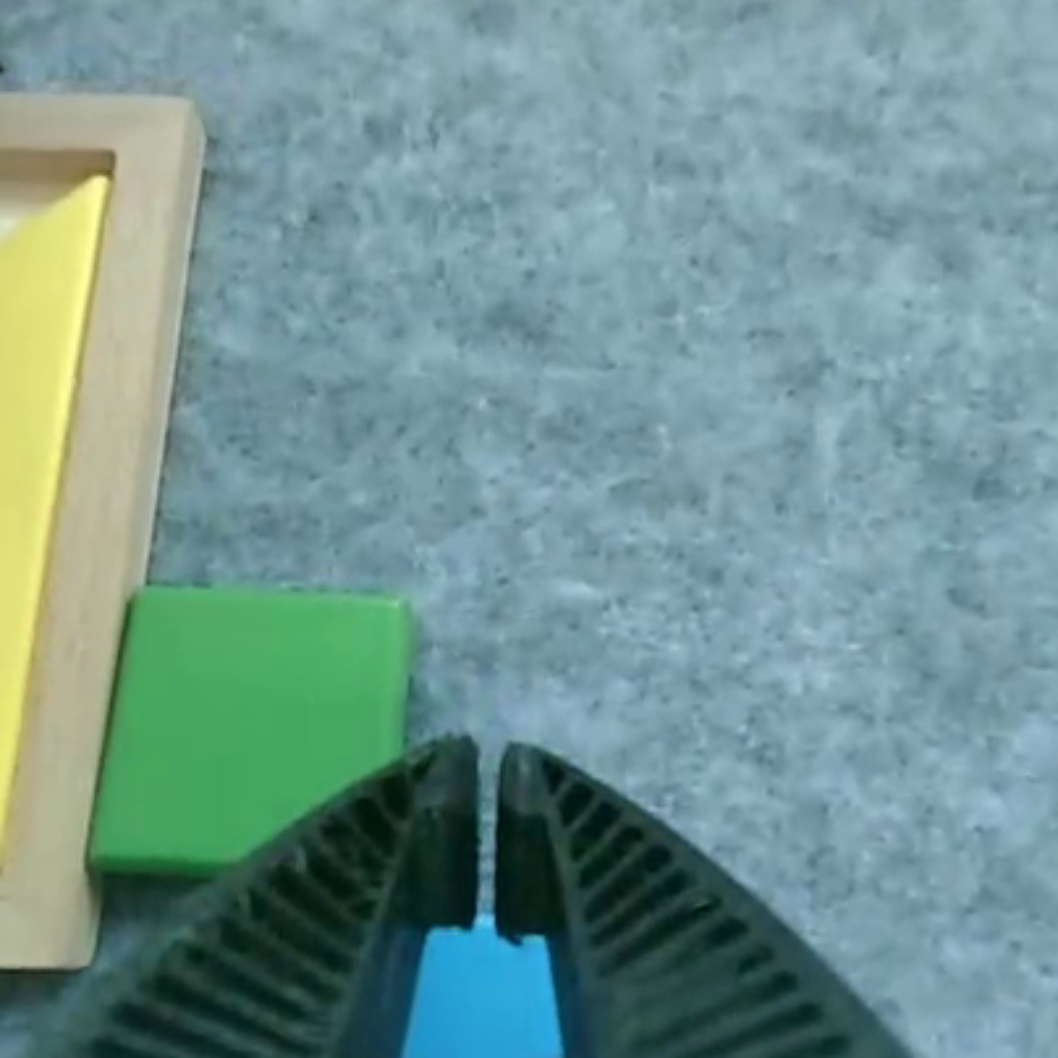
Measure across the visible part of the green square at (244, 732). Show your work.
Actual size: about 3.6 cm
Endpoints: (111, 726), (404, 741)
Size in the image = sqrt((404 - 111)^2 + (741 - 726)^2) = 293 px
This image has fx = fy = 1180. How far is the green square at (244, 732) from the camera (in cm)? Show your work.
Depth = focal length * actual size / size in the image = 1180 * 3.6 / 293 = 14.5 cm
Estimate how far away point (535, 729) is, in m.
0.153
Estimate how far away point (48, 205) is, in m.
0.172
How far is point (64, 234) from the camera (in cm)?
16.4
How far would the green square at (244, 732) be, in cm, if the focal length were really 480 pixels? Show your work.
Depth = focal length * actual size / size in the image = 480 * 3.6 / 293 = 5.9 cm
